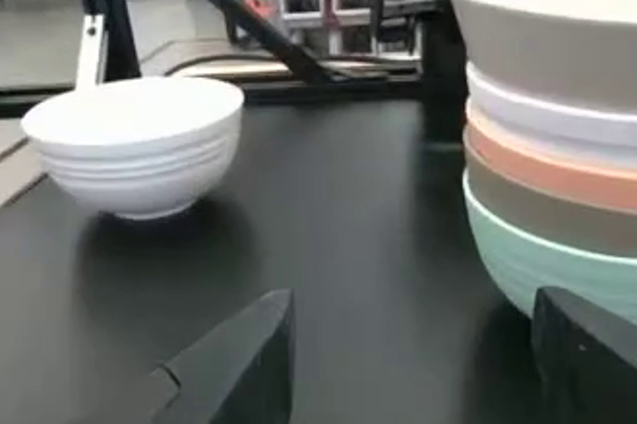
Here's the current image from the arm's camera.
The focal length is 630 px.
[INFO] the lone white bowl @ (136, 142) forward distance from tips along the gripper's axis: 274 mm
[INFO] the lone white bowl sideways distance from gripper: 142 mm to the left
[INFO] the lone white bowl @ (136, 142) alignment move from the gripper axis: 142 mm to the left; 41 mm down
